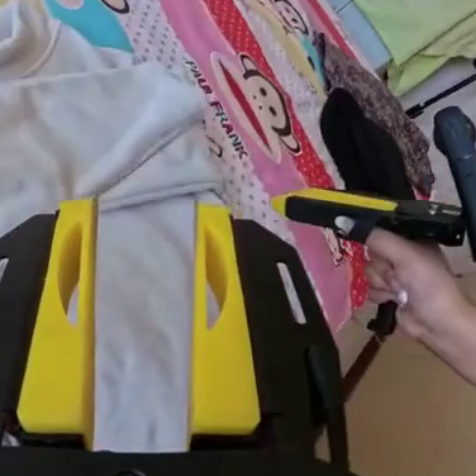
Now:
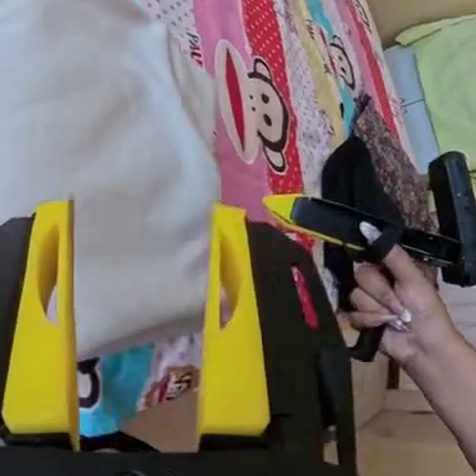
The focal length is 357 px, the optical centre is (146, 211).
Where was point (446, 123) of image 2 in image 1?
[381, 16]
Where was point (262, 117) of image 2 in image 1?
[268, 110]
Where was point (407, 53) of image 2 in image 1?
out of view
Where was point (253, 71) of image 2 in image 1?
[245, 71]
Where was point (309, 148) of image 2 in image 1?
[306, 115]
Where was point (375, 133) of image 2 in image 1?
[342, 68]
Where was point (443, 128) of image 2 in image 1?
[381, 22]
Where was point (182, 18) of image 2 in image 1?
[175, 49]
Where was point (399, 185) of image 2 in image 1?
[376, 105]
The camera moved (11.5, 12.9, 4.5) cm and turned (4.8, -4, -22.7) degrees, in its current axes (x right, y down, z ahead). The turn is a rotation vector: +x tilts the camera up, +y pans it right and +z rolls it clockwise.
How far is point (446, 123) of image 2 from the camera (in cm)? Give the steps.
In image 1: (381, 16)
Lens distortion: too large to triangulate
Estimated depth ≈ 163.4 cm
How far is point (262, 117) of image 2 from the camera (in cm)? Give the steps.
In image 1: (268, 110)
Lens distortion: too large to triangulate
Estimated depth ≈ 55.9 cm
